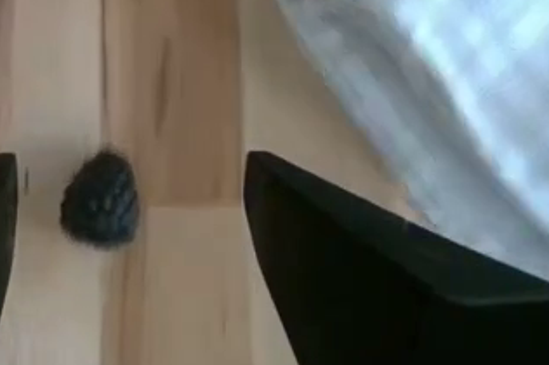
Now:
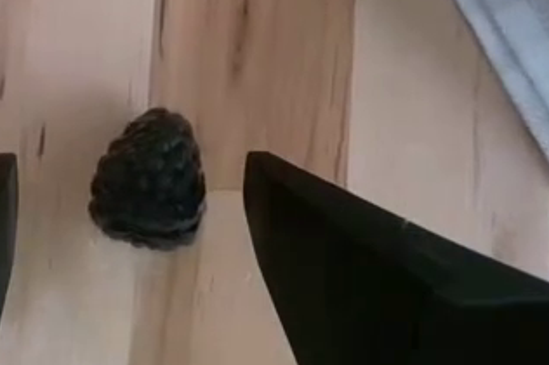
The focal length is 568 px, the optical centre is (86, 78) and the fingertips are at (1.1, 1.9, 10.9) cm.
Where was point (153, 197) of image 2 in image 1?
[107, 213]
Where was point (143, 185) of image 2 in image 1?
[97, 204]
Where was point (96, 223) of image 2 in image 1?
[66, 232]
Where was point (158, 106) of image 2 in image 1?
[107, 149]
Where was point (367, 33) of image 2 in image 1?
[251, 84]
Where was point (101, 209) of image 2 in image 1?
[69, 222]
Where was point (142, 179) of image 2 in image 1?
[96, 201]
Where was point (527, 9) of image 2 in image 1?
[357, 59]
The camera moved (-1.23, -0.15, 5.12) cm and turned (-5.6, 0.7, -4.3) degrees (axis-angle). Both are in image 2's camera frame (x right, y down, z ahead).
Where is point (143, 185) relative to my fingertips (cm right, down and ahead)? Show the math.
In image 1: (97, 204)
Lens distortion: small
Without the rotation = (97, 204) rotated by (5.6, -0.7, 4.3) degrees = (83, 147)
Parallax in x = 83 - 143 = -60 px
Pixels from centre = 83 - 86 = -3 px
Depth = (focal length · move right - pixels from centre · move ahead) / parallax = (568 · (-1.23) - (-3) · 5.12) / (-60) = (-698.64 - (-15.36)) / (-60) = -683.28 / (-60) = 11.4 cm
Right of the camera = (x - centre x) · depth / focal length = (143 - 86) · 11.4 / 568 = 1.1 cm
Down from the camera = (y - centre y) · depth / focal length = (185 - 78) · 11.4 / 568 = 2.1 cm
Offset = (right, down, depth) - fingertips = (1.1, 2.1, 11.4) - (1.1, 1.9, 10.9) = (0.0, 0.2, 0.5) cm
Between the fingers? yes
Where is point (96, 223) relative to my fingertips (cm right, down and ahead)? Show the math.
In image 1: (66, 232)
Lens distortion: small
Without the rotation = (66, 232) rotated by (5.6, -0.7, 4.3) degrees = (50, 172)
Parallax in y = 172 - 223 = -51 px
Pixels from centre = 172 - 78 = 94 px
Depth = (focal length · move down - pixels from centre · move ahead) / parallax = (568 · (-0.15) - 94 · 5.12) / (-51) = (-85.2 - 481.28) / (-51) = -566.48 / (-51) = 11.1 cm
Right of the camera = (x - centre x) · depth / focal length = (96 - 86) · 11.1 / 568 = 0.2 cm
Down from the camera = (y - centre y) · depth / focal length = (223 - 78) · 11.1 / 568 = 2.8 cm
Offset = (right, down, depth) - fingertips = (0.2, 2.8, 11.1) - (1.1, 1.9, 10.9) = (-0.9, 0.9, 0.2) cm
Between the fingers? yes
